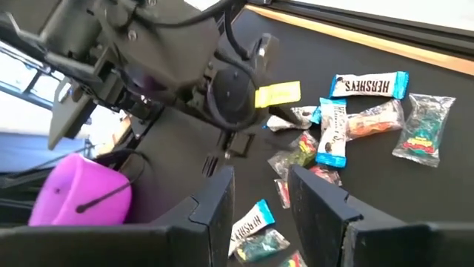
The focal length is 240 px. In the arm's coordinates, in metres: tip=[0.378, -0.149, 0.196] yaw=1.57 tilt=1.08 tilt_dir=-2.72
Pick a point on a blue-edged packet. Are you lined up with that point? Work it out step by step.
Blue-edged packet: pixel (382, 84)
Spot straight below the gripper: (372, 236)
Offset right in the picture ≈ 0.060 m
Offset up in the picture ≈ 0.159 m
Picture right, in the arm's axes = (cos(yaw), sin(yaw)) = (cos(1.57), sin(1.57)) = (0.001, 1.000)
Picture up, in the arm's axes = (-sin(yaw), cos(yaw)) = (-1.000, 0.001)
Move = offset right * picture right + offset up * picture up = 0.060 * (0.001, 1.000) + 0.159 * (-1.000, 0.001) = (-0.159, 0.060) m
Target = tip + move = (0.378, -0.149) + (-0.159, 0.060) = (0.219, -0.089) m
Length of the move = sqrt((-0.159)^2 + 0.060^2) = 0.170 m
Lined up (within 0.02 m)? 0.170 >= 0.02, so no
